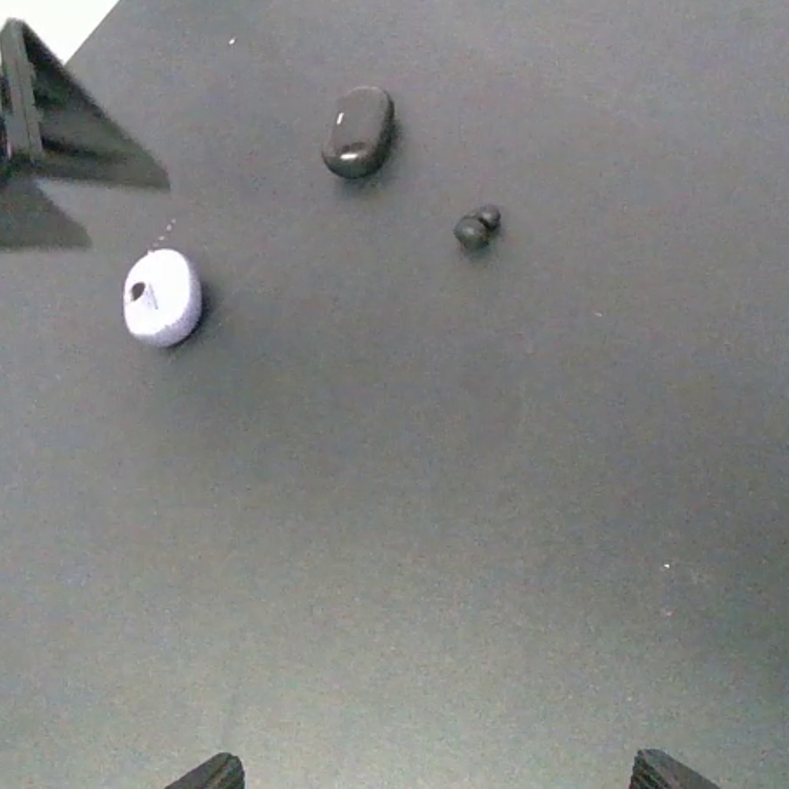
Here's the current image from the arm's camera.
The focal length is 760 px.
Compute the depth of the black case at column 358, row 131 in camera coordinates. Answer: Approximately 45 centimetres.
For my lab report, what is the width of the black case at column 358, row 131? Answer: Approximately 4 centimetres.
